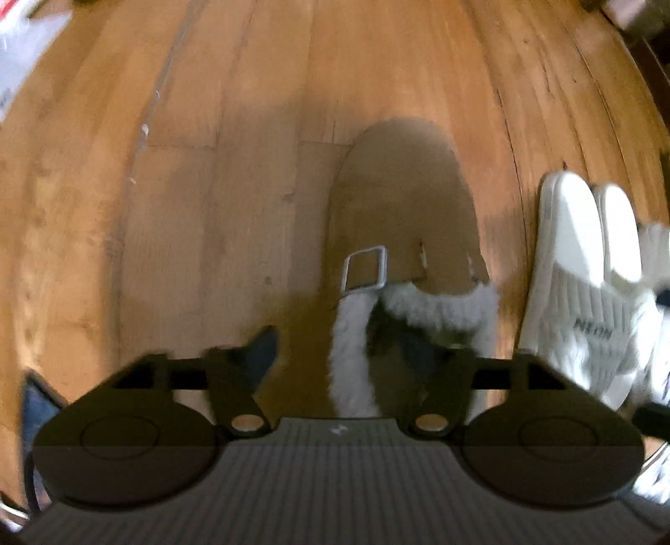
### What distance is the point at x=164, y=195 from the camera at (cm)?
20.6 centimeters

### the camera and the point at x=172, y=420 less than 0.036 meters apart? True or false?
False

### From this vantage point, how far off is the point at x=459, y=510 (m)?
0.038 meters

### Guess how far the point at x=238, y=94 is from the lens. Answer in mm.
222 millimeters

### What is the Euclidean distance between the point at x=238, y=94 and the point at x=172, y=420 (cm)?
25.0 centimeters

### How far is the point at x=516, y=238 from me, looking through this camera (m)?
0.266 meters

